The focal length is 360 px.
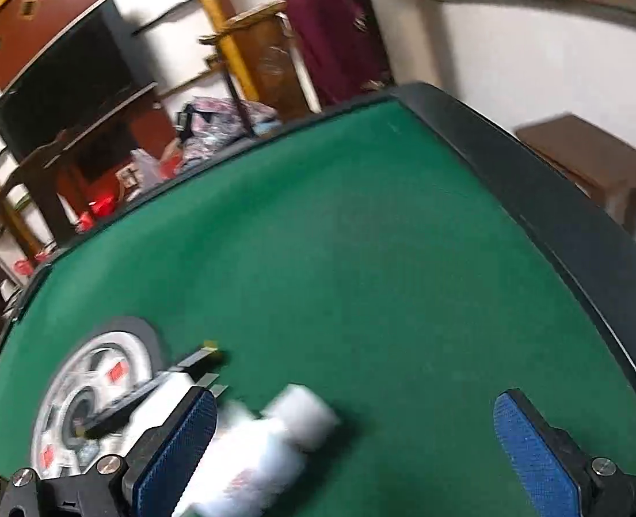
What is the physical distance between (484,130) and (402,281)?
22.5cm

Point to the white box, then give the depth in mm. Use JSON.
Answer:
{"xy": [159, 405], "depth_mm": 194}

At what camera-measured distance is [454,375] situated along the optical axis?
16.8 centimetres

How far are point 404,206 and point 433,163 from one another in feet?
0.24

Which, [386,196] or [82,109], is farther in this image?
[82,109]

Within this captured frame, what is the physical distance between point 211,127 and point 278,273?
159.4 centimetres

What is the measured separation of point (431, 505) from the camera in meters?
0.12

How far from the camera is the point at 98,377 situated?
275 mm

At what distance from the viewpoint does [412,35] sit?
1505 millimetres

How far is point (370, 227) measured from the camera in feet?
0.93

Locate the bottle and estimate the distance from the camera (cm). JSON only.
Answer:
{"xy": [263, 462], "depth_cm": 14.0}

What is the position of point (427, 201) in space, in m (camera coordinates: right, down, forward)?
(0.091, -0.049, 0.284)

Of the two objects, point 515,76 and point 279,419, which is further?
point 515,76

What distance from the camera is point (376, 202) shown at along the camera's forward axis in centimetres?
30.7

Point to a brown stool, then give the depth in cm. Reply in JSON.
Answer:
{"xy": [591, 163], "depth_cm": 66.0}

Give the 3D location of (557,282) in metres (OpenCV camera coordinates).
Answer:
(0.147, 0.012, 0.181)

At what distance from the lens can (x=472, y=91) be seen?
1.53 m

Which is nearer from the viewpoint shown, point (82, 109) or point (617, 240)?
point (617, 240)

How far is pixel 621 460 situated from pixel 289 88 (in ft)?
3.92

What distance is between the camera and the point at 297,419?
152 millimetres
